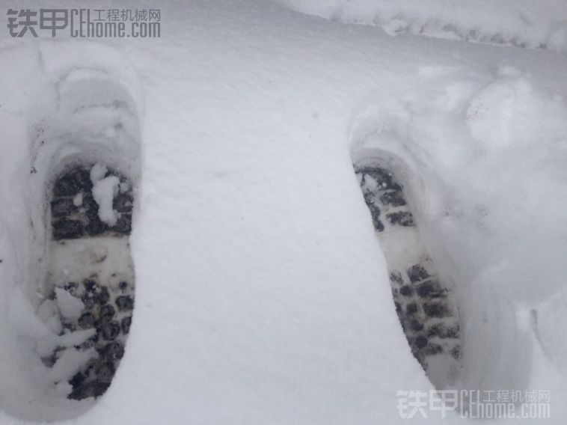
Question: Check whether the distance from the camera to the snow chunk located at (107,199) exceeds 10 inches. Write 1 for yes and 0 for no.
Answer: 1

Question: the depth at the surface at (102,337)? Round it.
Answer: The depth is 24 inches.

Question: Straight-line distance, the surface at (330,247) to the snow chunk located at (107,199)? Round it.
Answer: Somewhere around 12 inches.

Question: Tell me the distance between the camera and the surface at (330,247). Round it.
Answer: Approximately 20 inches.

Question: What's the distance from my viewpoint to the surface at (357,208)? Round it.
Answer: Its depth is about 21 inches.

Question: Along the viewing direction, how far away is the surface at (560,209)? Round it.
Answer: 22 inches from the camera.

